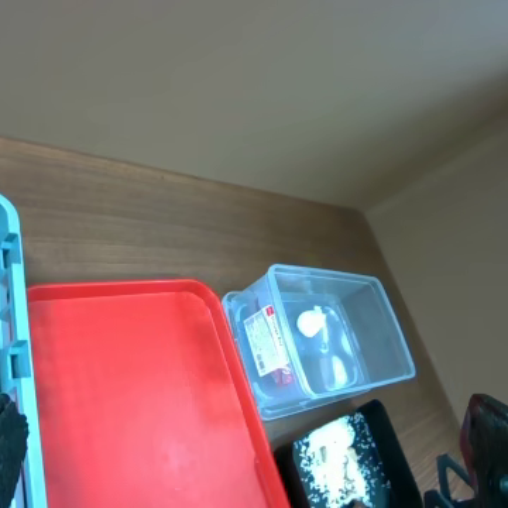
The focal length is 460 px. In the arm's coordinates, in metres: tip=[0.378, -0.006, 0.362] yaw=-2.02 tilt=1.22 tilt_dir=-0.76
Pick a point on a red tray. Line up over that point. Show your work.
Red tray: pixel (131, 395)
Going straight down, the gripper lands: left of the image
Offset right in the image ≈ 0.163 m
Offset up in the image ≈ 0.150 m
Image right, in the arm's axes = (cos(yaw), sin(yaw)) = (cos(-2.02), sin(-2.02)) = (-0.434, -0.901)
Image up, in the arm's axes = (-sin(yaw), cos(yaw)) = (0.901, -0.434)
Move = offset right × image right + offset up × image up = 0.163 × (-0.434, -0.901) + 0.150 × (0.901, -0.434) = (0.064, -0.212) m
New position = tip + move = (0.378, -0.006) + (0.064, -0.212) = (0.442, -0.218) m
Distance to move = √(0.064² + (-0.212)²) = 0.221 m
Lined up to begin with (within 0.02 m)? 0.221 ≥ 0.02, so no
